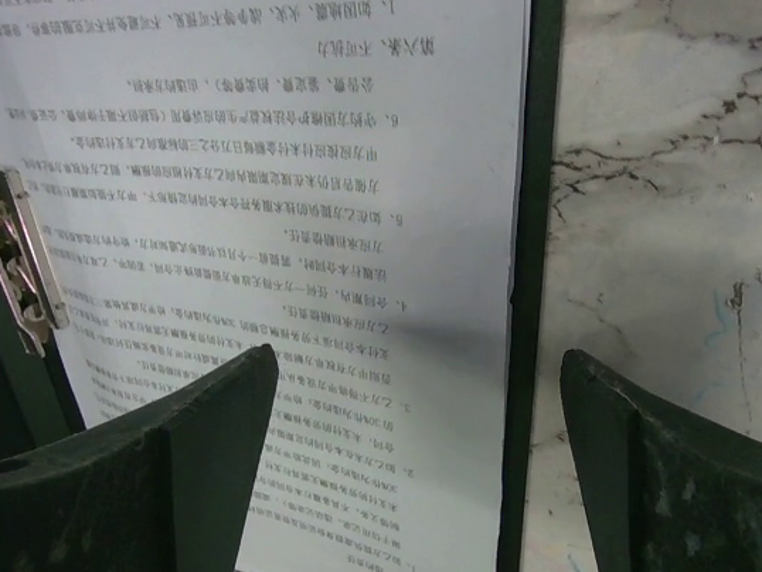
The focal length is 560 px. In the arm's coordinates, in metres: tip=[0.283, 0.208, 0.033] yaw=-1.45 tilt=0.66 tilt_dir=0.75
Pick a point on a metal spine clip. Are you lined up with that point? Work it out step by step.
Metal spine clip: at (13, 242)
Where the gripper would land if lowered straight down: (443, 337)
Error right in the image ≈ -0.184 m
Error up in the image ≈ 0.015 m
Image right, in the arm's axes = (cos(yaw), sin(yaw)) = (cos(-1.45), sin(-1.45)) = (0.121, -0.993)
Image up, in the arm's axes = (-sin(yaw), cos(yaw)) = (0.993, 0.121)
Move = error right * image right + error up * image up = -0.184 * (0.121, -0.993) + 0.015 * (0.993, 0.121) = (-0.007, 0.185) m
Target = tip + move = (0.283, 0.208) + (-0.007, 0.185) = (0.276, 0.393) m
Distance to move = sqrt((-0.007)^2 + 0.185^2) = 0.185 m
Lined up (within 0.02 m)? 0.185 >= 0.02, so no
